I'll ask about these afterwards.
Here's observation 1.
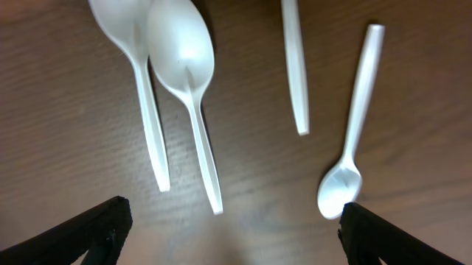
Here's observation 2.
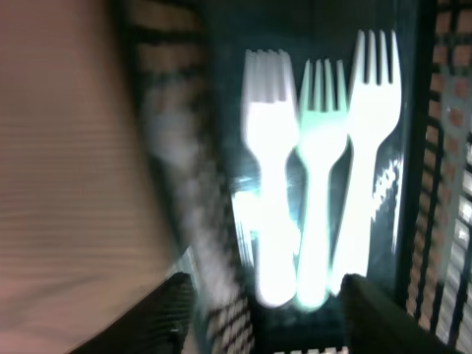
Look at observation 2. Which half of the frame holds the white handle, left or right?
Right.

